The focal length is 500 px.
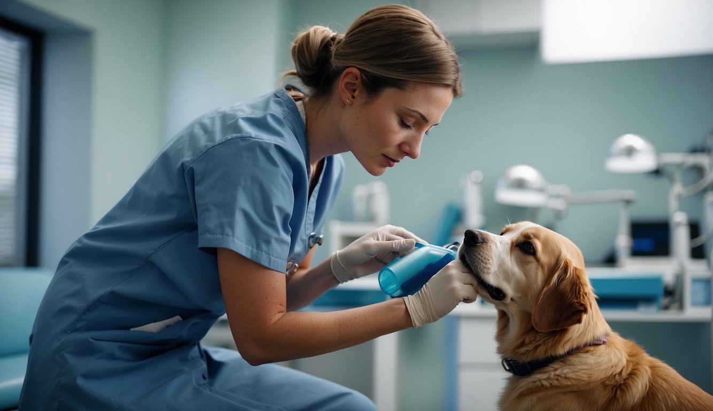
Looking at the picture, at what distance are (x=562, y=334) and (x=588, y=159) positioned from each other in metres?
1.87

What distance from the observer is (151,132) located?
2.78 m

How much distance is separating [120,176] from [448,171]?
5.73 ft

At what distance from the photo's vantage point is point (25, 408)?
910 mm

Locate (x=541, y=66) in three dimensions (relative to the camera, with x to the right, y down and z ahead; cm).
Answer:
(101, -76, 271)

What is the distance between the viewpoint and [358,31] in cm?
101

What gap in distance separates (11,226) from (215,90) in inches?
47.6

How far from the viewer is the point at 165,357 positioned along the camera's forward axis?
38.9 inches

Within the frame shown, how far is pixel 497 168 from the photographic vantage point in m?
2.75

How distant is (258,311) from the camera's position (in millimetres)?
860

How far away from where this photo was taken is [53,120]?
2.41m

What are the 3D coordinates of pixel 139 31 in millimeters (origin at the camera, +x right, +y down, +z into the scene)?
(-1157, -923, 2662)

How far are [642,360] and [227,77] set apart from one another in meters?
2.43

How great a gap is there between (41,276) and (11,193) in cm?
92

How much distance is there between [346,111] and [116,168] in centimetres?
189

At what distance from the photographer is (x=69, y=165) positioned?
2.39m

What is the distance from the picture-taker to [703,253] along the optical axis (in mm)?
2393

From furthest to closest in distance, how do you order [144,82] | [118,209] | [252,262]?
1. [144,82]
2. [118,209]
3. [252,262]

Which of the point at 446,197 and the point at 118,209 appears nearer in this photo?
the point at 118,209

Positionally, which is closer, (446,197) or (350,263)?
(350,263)

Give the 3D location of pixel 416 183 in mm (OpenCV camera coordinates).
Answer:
(341, -124, 2863)

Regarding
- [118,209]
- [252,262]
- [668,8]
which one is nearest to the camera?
[252,262]

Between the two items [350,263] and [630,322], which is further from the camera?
[630,322]
